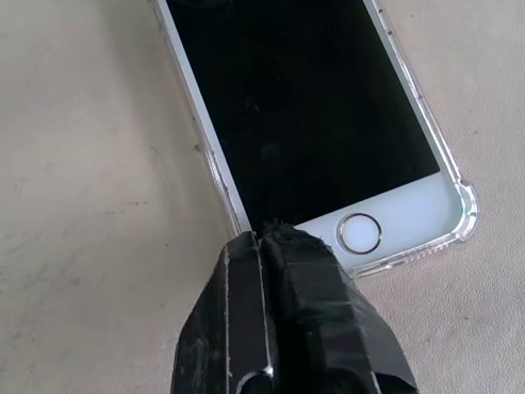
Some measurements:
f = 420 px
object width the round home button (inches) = 0.4
